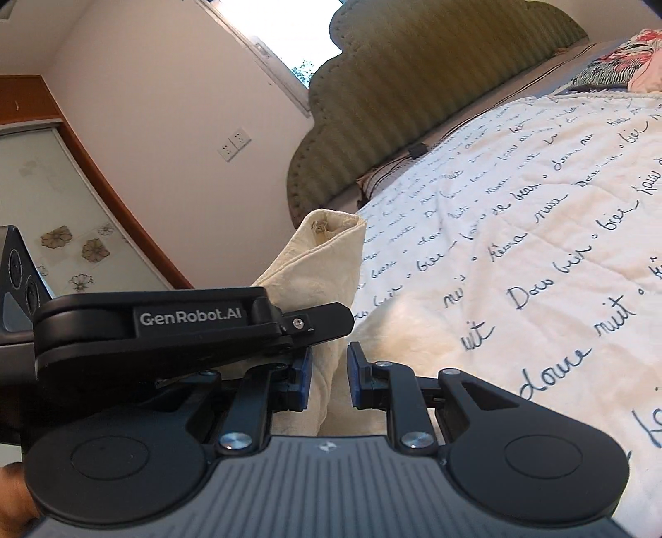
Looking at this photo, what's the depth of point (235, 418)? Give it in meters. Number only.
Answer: 0.07
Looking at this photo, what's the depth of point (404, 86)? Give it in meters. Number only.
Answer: 1.20
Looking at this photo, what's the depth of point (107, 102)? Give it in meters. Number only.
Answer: 1.29
